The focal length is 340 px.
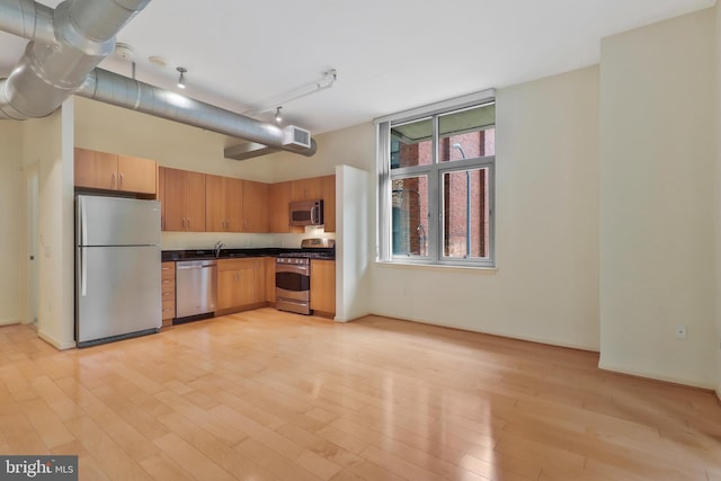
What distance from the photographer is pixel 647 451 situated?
1964mm

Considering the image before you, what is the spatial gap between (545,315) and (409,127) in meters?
3.19

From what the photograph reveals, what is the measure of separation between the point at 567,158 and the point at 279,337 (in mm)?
3894

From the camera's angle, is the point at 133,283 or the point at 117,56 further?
the point at 133,283

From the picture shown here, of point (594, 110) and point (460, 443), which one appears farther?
point (594, 110)

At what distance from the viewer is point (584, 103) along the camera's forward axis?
367cm

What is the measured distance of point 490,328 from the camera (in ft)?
14.1

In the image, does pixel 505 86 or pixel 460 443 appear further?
pixel 505 86

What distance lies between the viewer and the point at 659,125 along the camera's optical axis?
9.59 ft

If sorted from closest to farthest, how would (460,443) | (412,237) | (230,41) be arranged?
(460,443), (230,41), (412,237)

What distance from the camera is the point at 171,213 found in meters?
5.11

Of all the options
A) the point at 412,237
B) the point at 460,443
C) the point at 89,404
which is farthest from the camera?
the point at 412,237

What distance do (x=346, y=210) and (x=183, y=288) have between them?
2575 millimetres

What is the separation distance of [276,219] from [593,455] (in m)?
5.53

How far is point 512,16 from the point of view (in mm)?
2822

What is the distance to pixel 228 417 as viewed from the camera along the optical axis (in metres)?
2.33

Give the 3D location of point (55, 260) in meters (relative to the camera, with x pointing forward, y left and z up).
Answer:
(3.84, 3.40, -0.23)

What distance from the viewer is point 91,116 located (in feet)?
15.0

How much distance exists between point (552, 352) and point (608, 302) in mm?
841

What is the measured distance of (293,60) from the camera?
3504mm

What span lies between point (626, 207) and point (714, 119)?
87 cm

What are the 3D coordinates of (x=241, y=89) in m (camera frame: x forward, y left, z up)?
(4.18, 1.45, 1.84)

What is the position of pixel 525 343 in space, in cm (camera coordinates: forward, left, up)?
(397, -191, -119)
